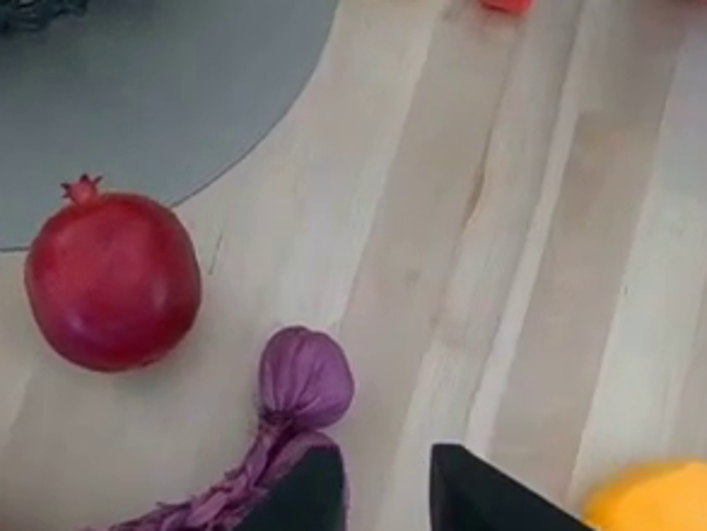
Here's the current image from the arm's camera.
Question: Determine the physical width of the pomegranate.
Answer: It's about 0.078 m across.

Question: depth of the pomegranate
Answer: It's roughly 0.332 m from the lens.

